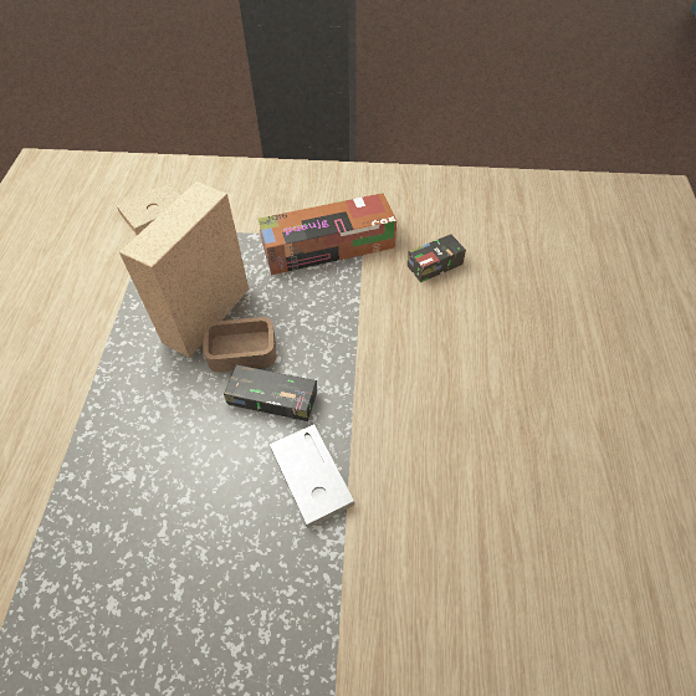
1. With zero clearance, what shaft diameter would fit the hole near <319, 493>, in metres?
0.015
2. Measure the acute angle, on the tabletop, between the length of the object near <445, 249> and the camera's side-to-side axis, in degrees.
28
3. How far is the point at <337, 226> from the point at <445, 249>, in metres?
0.135
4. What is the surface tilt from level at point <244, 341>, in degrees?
0
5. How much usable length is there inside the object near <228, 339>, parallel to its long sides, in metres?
0.066
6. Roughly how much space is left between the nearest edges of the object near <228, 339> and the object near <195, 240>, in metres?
0.005
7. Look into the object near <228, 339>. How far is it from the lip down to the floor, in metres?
0.020
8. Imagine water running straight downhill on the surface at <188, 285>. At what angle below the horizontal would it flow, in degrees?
90
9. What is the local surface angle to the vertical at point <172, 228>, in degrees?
90
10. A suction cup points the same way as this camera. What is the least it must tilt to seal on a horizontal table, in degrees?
35
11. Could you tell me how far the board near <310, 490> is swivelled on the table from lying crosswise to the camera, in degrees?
63
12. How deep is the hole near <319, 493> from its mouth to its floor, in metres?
0.005
